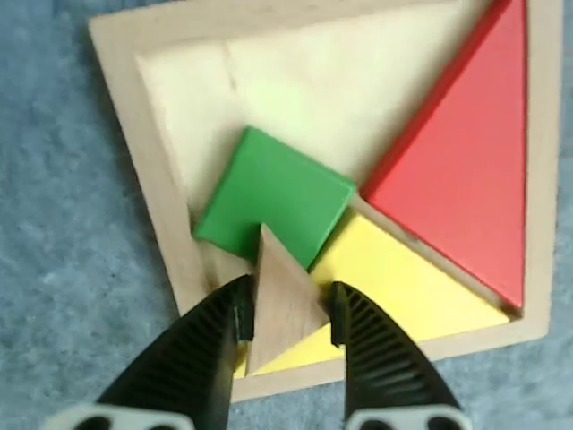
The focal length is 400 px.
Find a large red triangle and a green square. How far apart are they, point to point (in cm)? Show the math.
Large red triangle: at (457, 171), depth ≈ 11.5 cm
Green square: at (273, 202), depth ≈ 11.2 cm
Difference in the image plane ≈ 5.3 cm
Depth difference = 11.5 - 11.2 = 0.3 cm
Distance = √(difference in the image plane² + depth difference²) = √(5.3² + 0.3²) = 5.3 cm
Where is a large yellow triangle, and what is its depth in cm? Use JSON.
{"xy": [394, 287], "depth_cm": 12.6}
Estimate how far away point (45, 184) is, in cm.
11.3
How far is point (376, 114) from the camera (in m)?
0.116
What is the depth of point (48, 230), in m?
0.118
